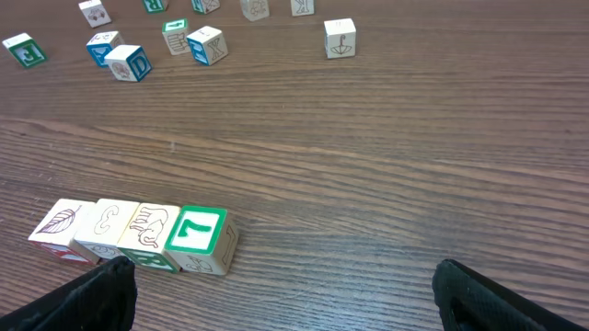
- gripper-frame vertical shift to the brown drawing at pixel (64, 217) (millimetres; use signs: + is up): -38
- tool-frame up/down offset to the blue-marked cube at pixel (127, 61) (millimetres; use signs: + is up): +39
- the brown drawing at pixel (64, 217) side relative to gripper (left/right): left
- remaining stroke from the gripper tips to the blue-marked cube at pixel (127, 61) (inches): 10.6
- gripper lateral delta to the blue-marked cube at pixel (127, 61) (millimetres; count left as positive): +181
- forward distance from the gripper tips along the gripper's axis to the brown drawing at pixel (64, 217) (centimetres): 8.3
